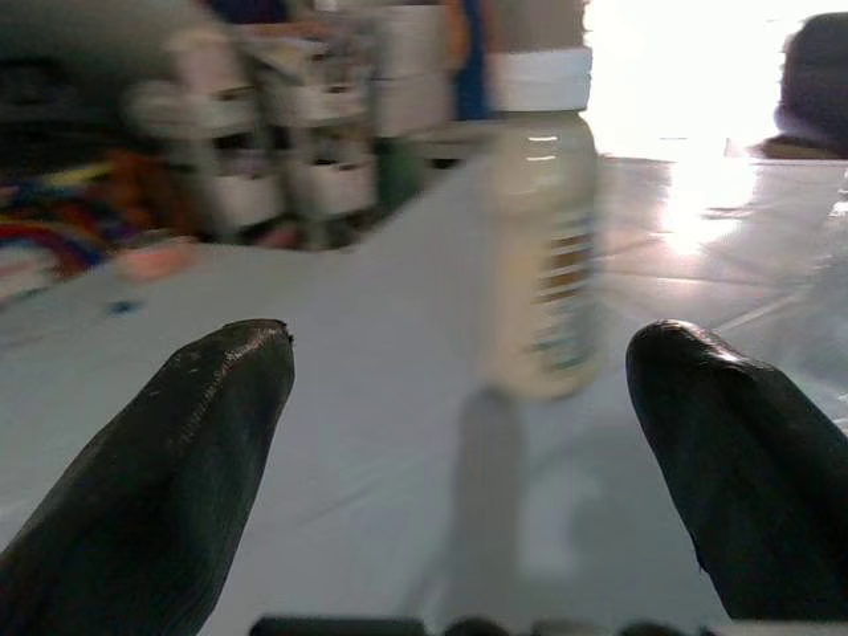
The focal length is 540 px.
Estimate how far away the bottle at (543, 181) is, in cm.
22.3
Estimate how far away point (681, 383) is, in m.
0.083
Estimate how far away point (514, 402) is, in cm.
27.0
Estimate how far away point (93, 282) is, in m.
1.016
